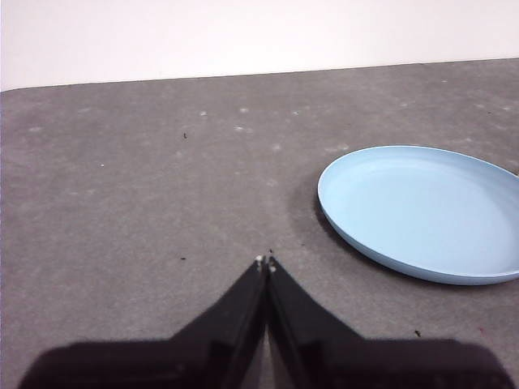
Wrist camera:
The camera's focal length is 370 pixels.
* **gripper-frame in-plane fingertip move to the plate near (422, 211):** 149 mm to the right / 66 mm down
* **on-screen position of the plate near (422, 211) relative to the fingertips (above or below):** above
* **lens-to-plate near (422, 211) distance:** 352 mm
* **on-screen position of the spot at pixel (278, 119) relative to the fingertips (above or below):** above
